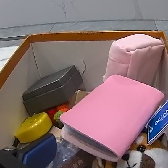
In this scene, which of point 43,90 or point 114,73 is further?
point 43,90

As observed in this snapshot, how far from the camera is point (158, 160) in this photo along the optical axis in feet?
0.595

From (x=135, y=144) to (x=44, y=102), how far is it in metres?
0.164

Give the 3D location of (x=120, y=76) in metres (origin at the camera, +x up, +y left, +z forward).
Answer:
(0.009, -0.044, 0.264)

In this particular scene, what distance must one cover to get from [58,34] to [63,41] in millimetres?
14

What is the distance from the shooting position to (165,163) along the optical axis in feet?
0.594

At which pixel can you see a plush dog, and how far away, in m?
(141, 165), 0.180 m

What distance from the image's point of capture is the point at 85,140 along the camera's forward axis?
205 millimetres

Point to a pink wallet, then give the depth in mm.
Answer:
[114,112], 215 mm

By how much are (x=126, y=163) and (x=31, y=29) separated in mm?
1672

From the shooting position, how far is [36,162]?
0.356 ft

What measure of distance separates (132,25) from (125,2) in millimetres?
198

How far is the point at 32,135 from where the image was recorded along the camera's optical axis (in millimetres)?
288

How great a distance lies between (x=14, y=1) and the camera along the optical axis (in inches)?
65.94

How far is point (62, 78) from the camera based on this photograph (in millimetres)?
312

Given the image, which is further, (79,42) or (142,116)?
(79,42)

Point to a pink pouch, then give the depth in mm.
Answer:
[135,56], 256 mm

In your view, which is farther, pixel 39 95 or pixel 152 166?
pixel 39 95

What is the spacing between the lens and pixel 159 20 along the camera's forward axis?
1.600 metres

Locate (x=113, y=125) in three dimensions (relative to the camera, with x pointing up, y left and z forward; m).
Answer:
(-0.037, -0.027, 0.200)
